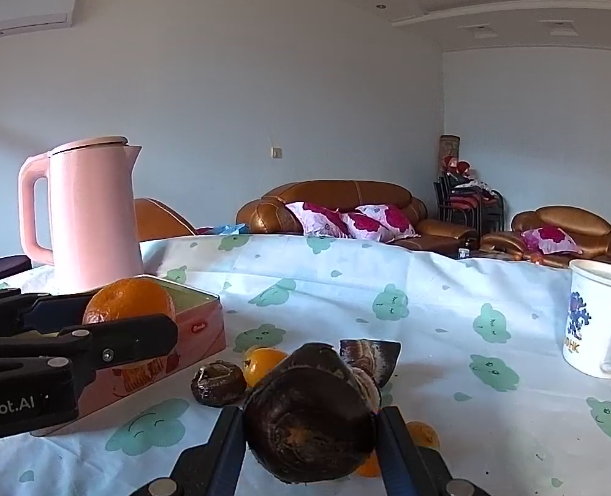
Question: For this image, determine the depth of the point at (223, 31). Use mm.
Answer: 2661 millimeters

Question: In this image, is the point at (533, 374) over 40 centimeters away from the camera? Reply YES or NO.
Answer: NO

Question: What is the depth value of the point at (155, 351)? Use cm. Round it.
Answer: 14 centimeters

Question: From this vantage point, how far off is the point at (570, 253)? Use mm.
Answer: 2744 millimeters

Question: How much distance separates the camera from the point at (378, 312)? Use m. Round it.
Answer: 0.42 meters

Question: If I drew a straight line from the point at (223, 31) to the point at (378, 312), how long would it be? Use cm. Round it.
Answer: 301 centimeters

